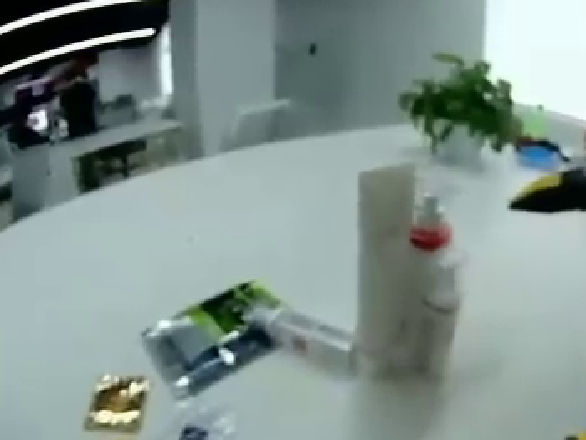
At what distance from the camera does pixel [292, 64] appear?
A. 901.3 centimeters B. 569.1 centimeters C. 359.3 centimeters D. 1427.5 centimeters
C
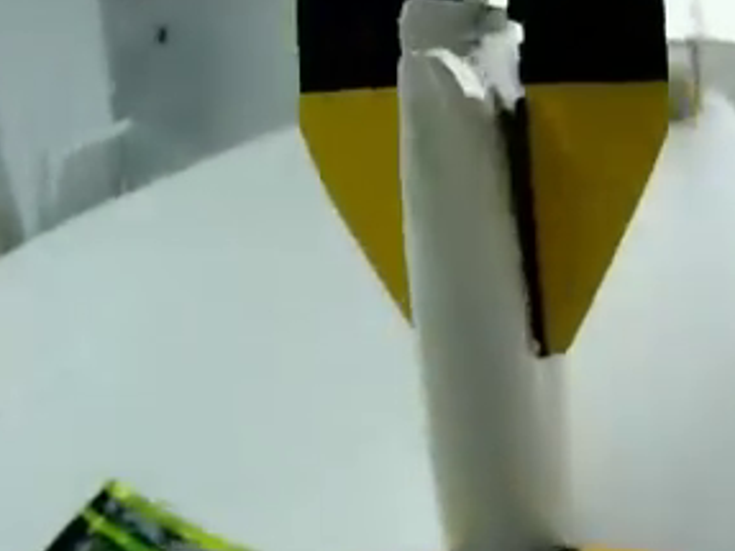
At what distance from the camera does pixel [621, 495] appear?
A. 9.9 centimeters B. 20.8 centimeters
B
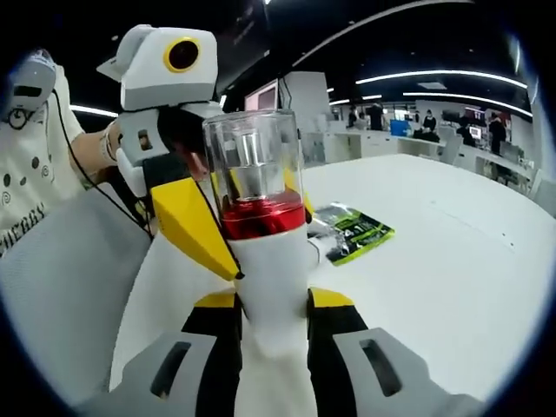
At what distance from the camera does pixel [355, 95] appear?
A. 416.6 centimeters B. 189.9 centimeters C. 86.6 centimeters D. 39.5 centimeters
A
